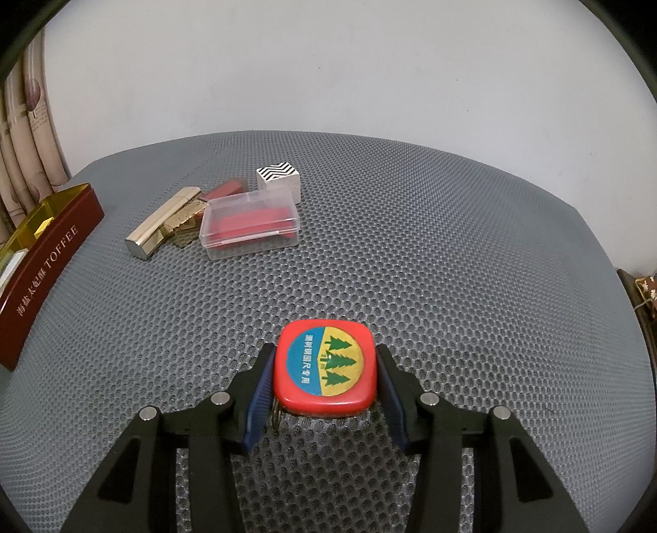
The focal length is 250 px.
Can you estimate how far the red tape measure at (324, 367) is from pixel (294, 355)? 0.015 m.
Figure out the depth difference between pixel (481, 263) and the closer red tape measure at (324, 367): 0.088 m.
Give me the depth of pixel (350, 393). 0.099 m.
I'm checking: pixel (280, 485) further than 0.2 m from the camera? No.
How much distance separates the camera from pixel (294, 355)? 0.110 m.
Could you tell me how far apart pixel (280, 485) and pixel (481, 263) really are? 0.222 m.
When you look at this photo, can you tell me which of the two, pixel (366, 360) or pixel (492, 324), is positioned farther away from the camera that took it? Pixel (492, 324).
